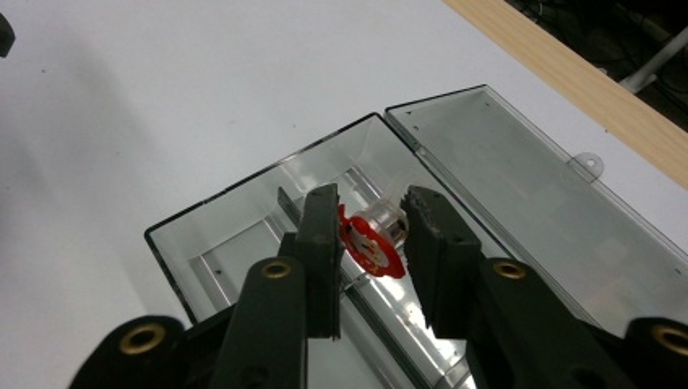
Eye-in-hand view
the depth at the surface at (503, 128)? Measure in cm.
It's roughly 25.3 centimeters from the lens.

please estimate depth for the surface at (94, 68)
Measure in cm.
23.2 centimeters.

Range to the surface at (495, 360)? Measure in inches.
Maybe 2.5 inches.

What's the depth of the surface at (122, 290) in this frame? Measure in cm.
Maybe 16.8 centimeters.

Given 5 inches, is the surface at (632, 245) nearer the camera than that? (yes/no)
no

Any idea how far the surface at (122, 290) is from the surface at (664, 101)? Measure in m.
Roughly 1.797 meters in a straight line.

